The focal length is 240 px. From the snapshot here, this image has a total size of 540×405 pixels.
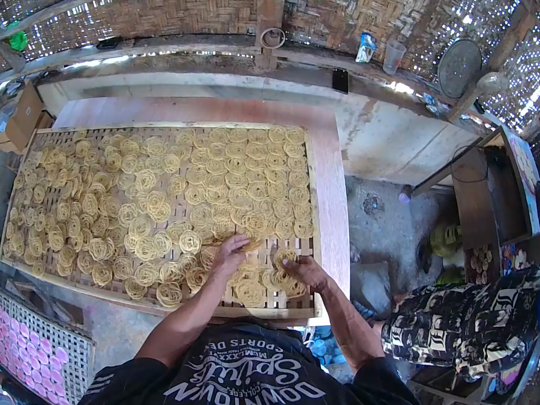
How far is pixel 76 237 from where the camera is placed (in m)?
0.55

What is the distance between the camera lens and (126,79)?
781 millimetres

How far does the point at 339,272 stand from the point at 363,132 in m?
0.74

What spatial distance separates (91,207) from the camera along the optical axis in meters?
0.58

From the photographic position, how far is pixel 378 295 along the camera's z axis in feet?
4.04

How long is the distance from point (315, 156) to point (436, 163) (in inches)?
40.89

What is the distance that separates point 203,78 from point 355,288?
4.154 feet

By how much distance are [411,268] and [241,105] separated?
1426mm

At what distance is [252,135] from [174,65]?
44.1 cm

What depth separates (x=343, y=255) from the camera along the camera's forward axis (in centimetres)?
68.4

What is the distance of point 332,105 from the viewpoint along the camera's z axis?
940 millimetres

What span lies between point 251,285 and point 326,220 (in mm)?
294

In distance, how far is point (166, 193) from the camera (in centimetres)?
66.3

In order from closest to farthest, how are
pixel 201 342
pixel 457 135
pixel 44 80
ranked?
pixel 201 342 → pixel 44 80 → pixel 457 135

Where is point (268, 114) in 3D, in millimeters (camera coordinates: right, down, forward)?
(0, -314, 822)

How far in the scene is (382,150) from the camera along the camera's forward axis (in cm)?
123.9

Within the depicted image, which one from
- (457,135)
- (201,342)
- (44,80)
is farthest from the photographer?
(457,135)

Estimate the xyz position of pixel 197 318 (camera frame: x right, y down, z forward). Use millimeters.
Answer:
(-131, 222, 403)

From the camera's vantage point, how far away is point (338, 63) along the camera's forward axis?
789 millimetres

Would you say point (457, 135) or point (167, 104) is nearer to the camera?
point (167, 104)

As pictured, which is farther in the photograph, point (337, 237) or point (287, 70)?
point (287, 70)

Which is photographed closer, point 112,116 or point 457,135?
point 112,116

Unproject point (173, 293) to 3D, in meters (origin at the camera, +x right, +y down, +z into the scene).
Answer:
(-0.246, 0.244, 0.563)
